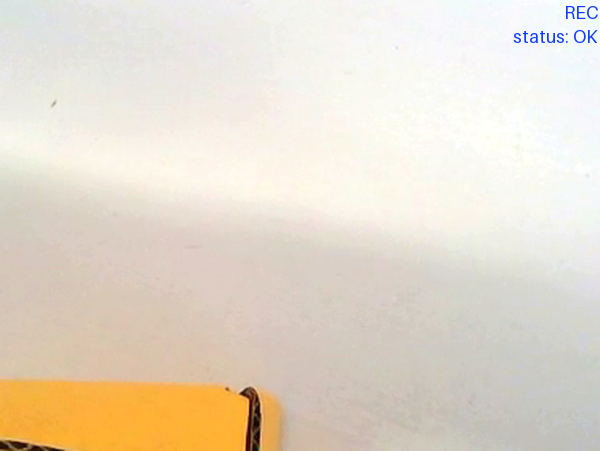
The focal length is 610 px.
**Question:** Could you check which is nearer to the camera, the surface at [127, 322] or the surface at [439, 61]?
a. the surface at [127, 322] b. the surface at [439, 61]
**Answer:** a.

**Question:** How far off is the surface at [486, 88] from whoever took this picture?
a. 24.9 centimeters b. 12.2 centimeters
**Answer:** a.

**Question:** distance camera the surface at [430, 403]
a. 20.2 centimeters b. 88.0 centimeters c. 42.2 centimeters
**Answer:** a.

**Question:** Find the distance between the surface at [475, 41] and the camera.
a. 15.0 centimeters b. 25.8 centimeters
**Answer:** b.

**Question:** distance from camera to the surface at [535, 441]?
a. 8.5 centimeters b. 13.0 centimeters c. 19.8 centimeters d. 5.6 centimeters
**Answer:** c.

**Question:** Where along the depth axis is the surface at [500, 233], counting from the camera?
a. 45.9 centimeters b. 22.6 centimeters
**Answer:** b.

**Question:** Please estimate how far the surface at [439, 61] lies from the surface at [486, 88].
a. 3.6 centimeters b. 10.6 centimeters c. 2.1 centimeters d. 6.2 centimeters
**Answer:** c.

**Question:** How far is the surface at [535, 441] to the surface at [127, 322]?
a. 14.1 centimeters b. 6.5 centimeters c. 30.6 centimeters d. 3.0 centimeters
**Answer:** a.

